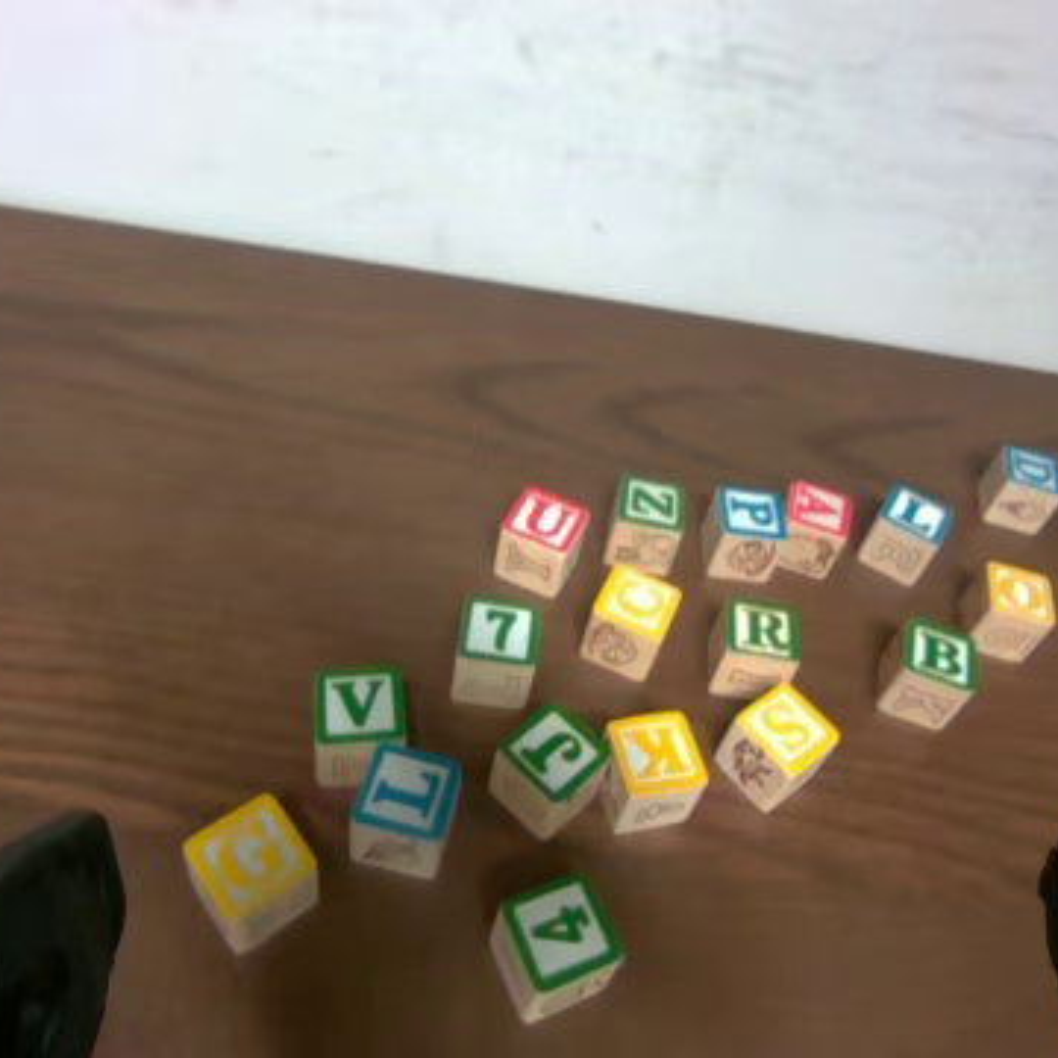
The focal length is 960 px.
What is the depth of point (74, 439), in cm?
42.8
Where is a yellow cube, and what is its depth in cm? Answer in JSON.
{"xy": [636, 606], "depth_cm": 38.1}
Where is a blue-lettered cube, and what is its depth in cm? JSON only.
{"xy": [412, 780], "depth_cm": 31.5}
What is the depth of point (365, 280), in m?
0.547
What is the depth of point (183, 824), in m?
0.322
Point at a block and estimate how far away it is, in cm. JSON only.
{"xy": [251, 856], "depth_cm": 28.9}
